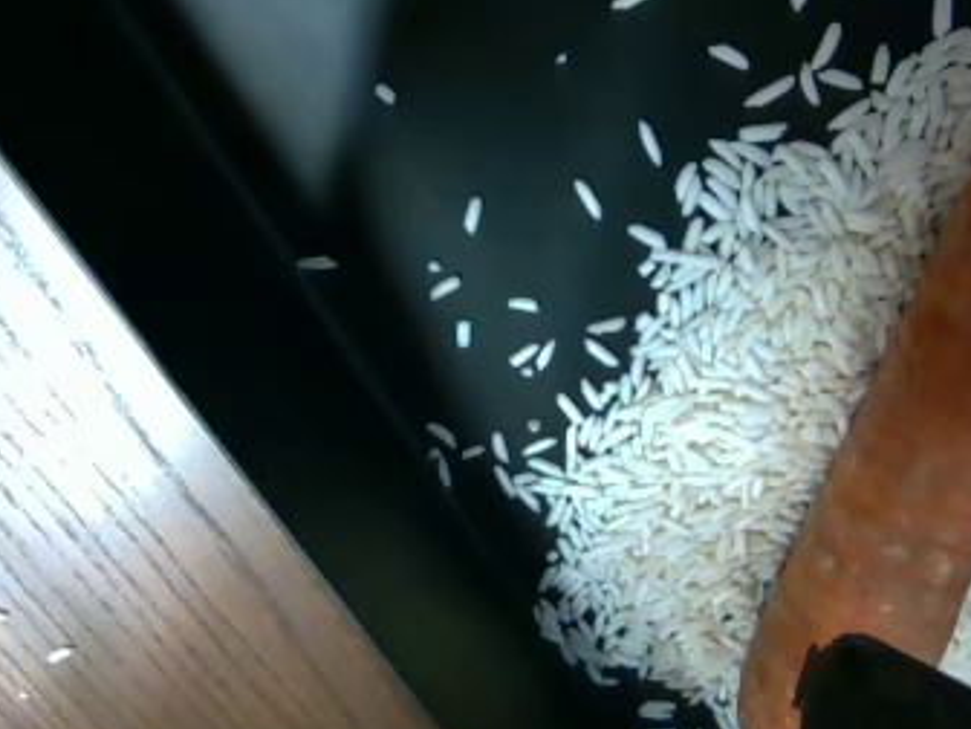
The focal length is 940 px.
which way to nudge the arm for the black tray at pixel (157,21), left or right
left
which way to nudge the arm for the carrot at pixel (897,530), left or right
right
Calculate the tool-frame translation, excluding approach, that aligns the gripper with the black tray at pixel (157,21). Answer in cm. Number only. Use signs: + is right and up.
(-3.0, 5.5)
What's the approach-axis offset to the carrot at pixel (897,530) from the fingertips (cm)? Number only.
4.9
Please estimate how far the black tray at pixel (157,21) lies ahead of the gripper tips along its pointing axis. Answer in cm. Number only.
8.4
